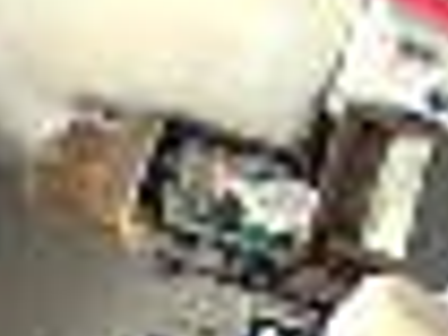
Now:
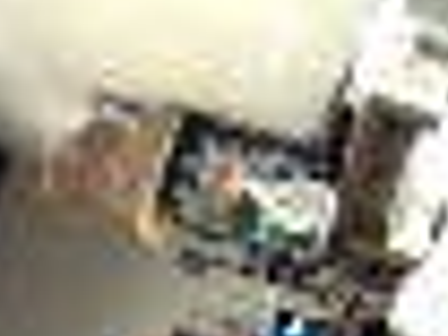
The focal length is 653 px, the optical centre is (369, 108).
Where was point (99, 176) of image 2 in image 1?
[78, 179]
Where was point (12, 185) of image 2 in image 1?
out of view
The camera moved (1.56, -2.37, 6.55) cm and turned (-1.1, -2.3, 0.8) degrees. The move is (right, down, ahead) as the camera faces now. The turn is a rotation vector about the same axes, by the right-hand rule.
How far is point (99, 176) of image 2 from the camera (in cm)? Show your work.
In image 1: (78, 179)
Lens distortion: too large to triangulate
Depth ≈ 252.2 cm
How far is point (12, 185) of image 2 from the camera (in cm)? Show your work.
In image 1: out of view, so can't triangulate
Depth ≈ 625.3 cm
